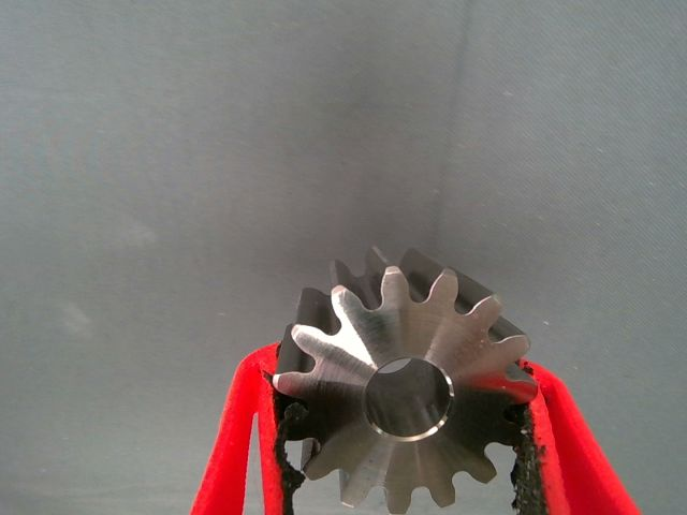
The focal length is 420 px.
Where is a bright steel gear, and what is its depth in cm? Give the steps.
Location: (409, 391)
Endpoints: (341, 479), (456, 308)
Size in pixels = √((456 - 341)² + (479 - 308)²) = 206 px
Physical size ≈ 3.9 cm
Depth = focal length × physical size / size in pixels = 420 × 3.9 / 206 = 8.0 cm
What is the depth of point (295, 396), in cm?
7.4
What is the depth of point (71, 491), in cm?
26.5
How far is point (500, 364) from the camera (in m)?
0.07
